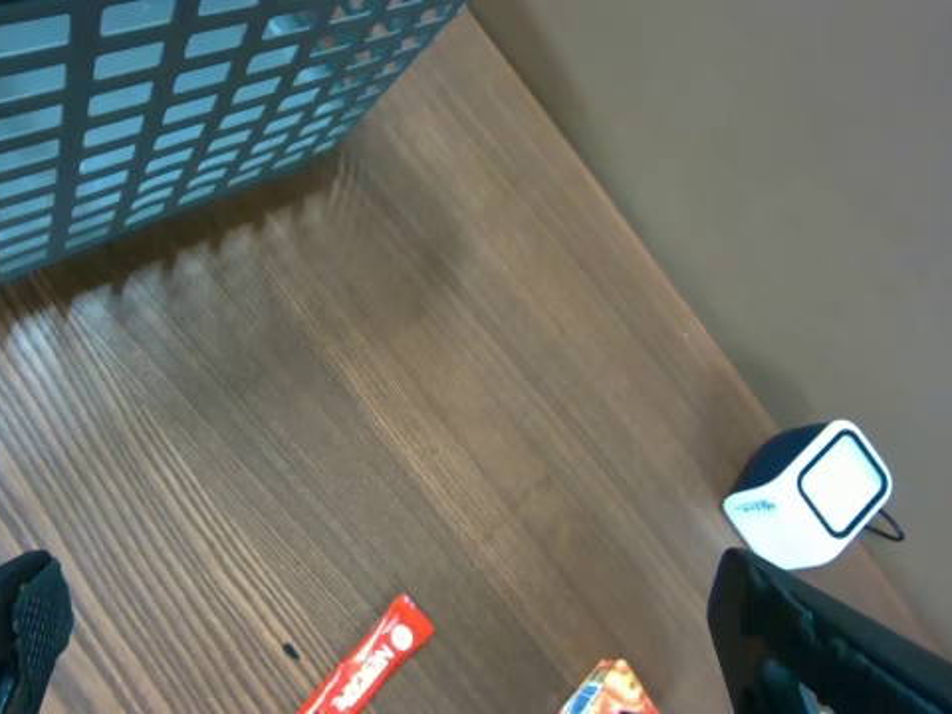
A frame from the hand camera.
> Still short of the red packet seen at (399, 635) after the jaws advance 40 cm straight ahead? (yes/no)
No.
